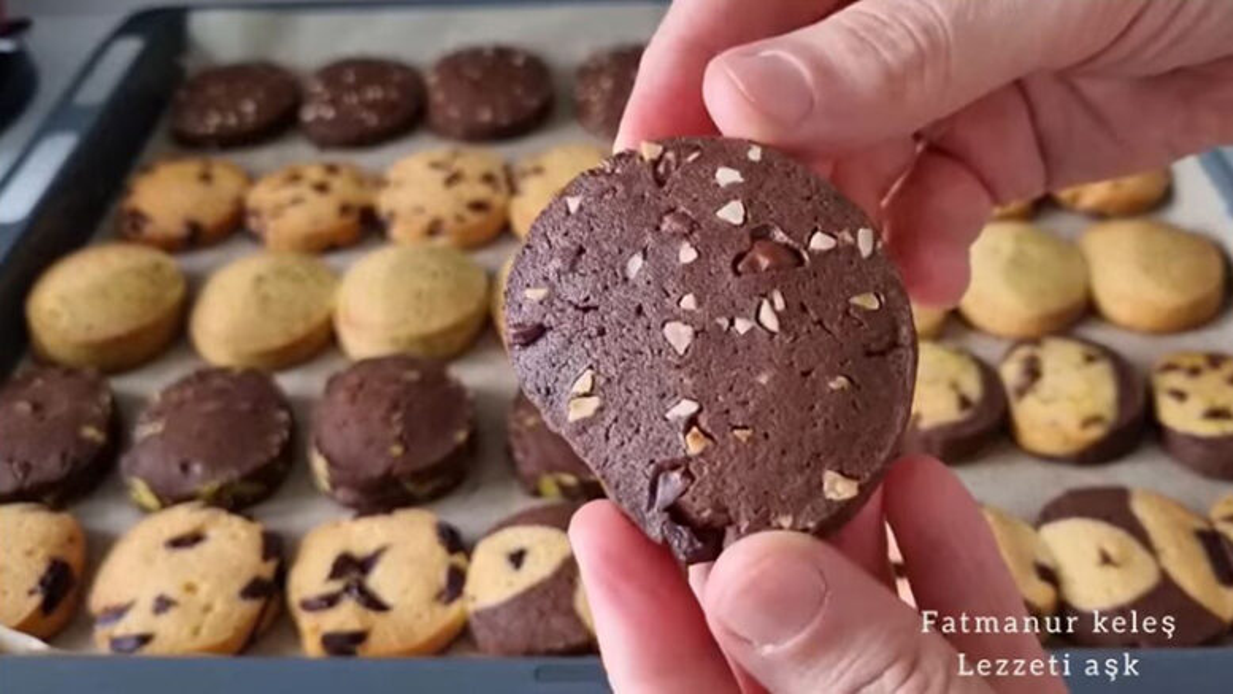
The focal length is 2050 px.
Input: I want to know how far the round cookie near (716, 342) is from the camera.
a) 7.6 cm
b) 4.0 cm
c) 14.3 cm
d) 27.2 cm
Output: d) 27.2 cm
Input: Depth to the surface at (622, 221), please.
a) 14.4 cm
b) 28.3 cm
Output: b) 28.3 cm
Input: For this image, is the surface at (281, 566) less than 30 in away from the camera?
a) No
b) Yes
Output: b) Yes
